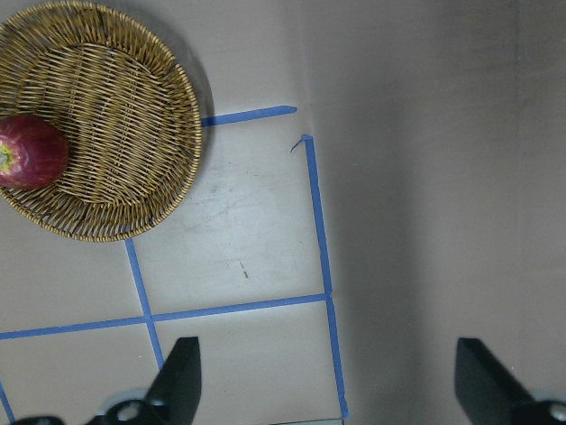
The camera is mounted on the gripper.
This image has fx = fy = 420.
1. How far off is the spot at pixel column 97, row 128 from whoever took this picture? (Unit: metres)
Seen from the camera, the spot at pixel column 97, row 128 lies at a depth of 0.474m.
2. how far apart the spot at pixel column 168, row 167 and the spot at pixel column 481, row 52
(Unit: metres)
The actual distance between the spot at pixel column 168, row 167 and the spot at pixel column 481, row 52 is close to 0.370m.
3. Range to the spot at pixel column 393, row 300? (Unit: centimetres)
In camera coordinates, the spot at pixel column 393, row 300 has a depth of 53.0cm.
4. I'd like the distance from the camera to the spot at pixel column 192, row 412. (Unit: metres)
The depth of the spot at pixel column 192, row 412 is 0.139m.
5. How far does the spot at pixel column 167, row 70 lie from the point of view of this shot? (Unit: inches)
Along the camera's viewing axis, the spot at pixel column 167, row 70 is 17.4in out.
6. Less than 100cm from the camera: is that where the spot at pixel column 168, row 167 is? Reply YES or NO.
YES
